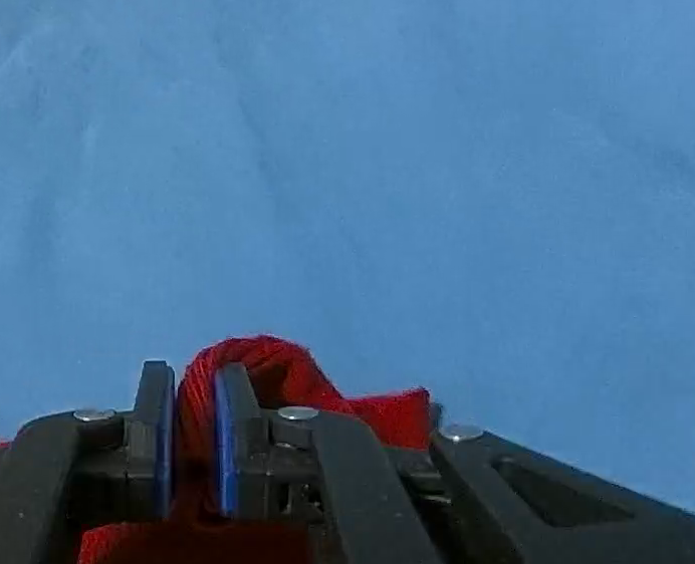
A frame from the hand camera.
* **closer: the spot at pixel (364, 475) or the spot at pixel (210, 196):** the spot at pixel (364, 475)
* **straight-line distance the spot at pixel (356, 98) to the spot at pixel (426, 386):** 16 cm
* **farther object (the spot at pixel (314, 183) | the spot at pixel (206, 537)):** the spot at pixel (314, 183)
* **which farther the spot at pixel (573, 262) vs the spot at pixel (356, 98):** the spot at pixel (356, 98)
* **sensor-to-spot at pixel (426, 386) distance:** 23 cm
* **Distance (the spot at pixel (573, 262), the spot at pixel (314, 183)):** 12 cm
